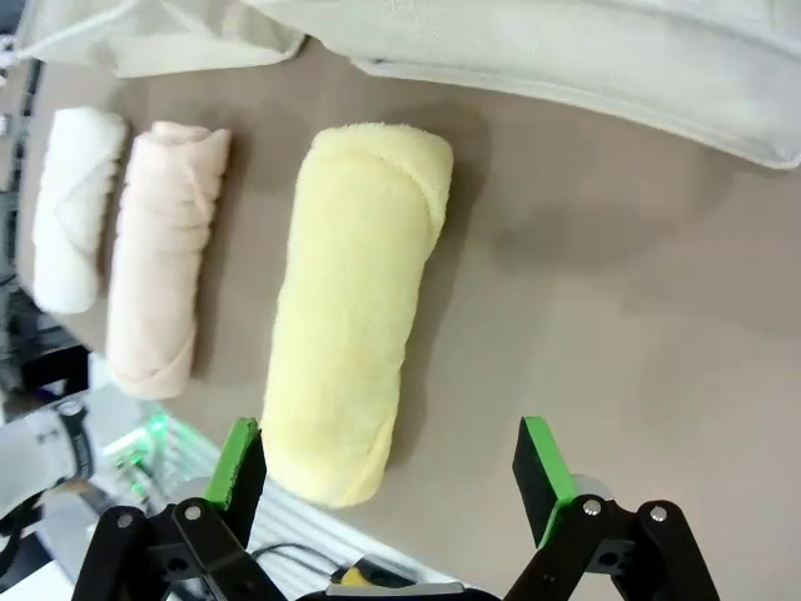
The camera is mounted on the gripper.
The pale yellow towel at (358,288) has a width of 2.8 in.
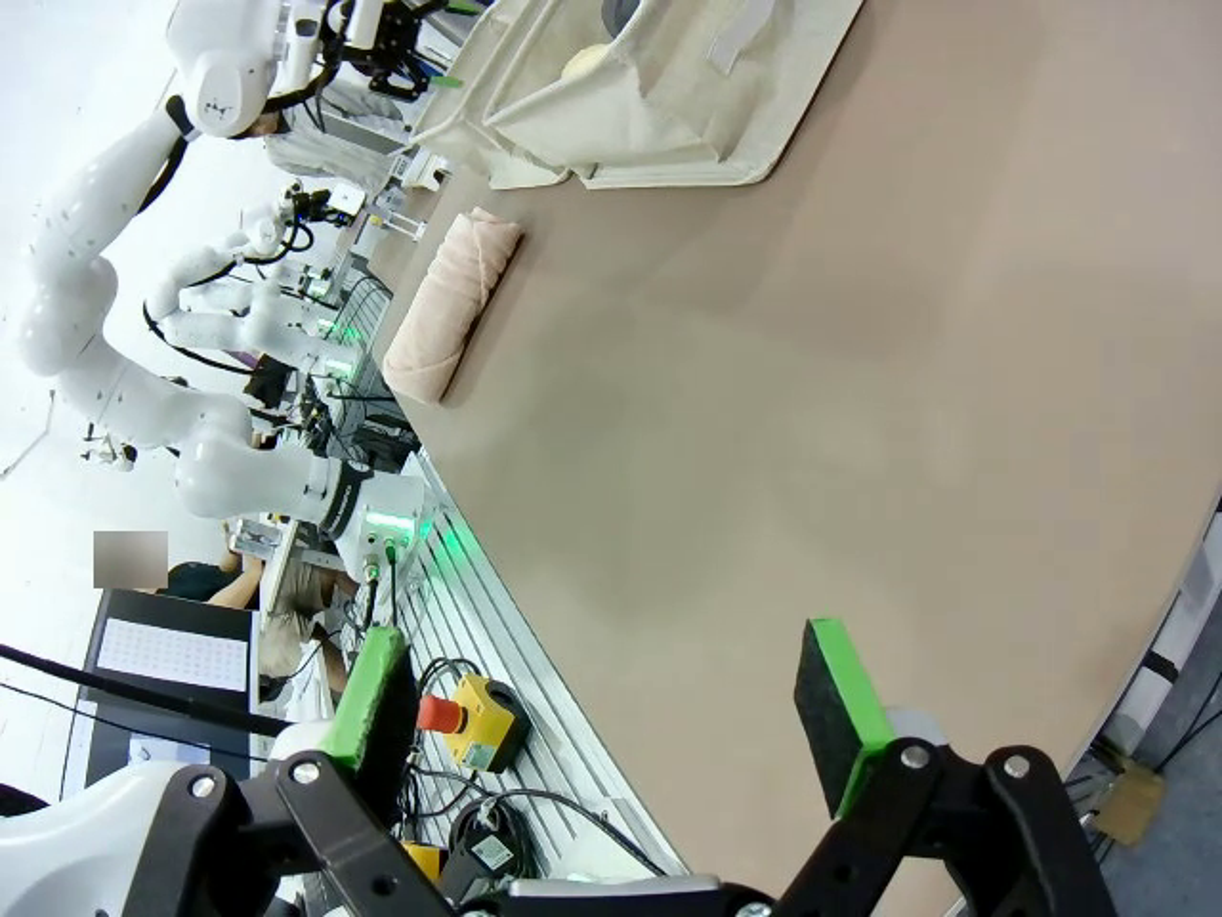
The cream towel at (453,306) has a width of 2.9 in.
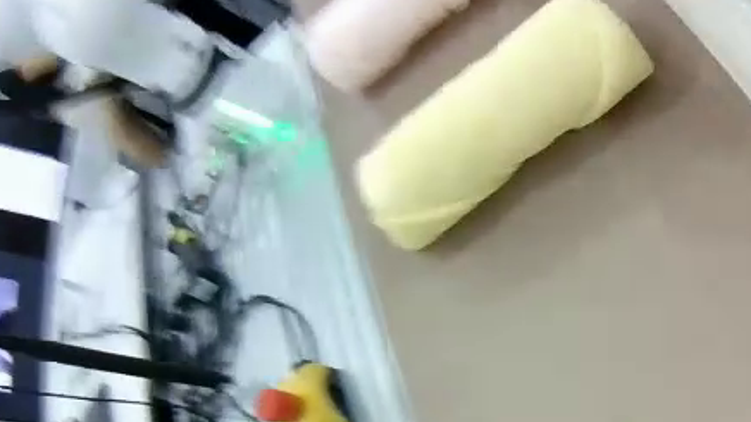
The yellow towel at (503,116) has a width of 2.9 in.
